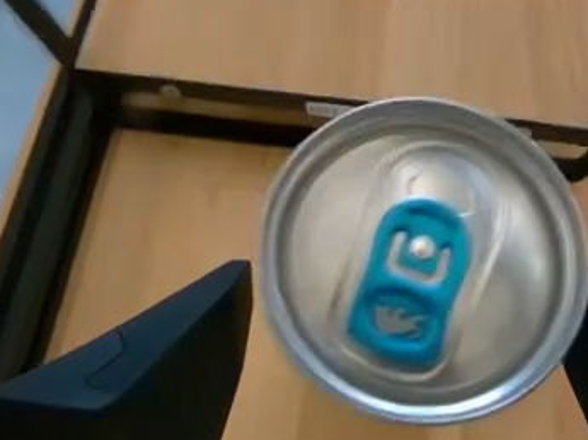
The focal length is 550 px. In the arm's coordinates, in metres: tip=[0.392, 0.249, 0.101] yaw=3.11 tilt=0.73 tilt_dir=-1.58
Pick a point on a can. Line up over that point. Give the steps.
Can: at (426, 265)
Where the gripper would land: (396, 282)
Offset right in the image: about 0.003 m
Offset up in the image: about -0.004 m
Image right, in the arm's axes = (cos(yaw), sin(yaw)) = (cos(3.11), sin(3.11)) = (-1.000, 0.032)
Image up, in the arm's axes = (-sin(yaw), cos(yaw)) = (-0.032, -1.000)
Move = offset right * image right + offset up * image up = 0.003 * (-1.000, 0.032) + (-0.004) * (-0.032, -1.000) = (-0.003, 0.004) m
Goal = tip + move = (0.392, 0.249) + (-0.003, 0.004) = (0.389, 0.253) m
Distance to move = sqrt((-0.003)^2 + 0.004^2) = 0.005 m
Already lined up (within 0.02 m)? 0.005 < 0.02, so yes
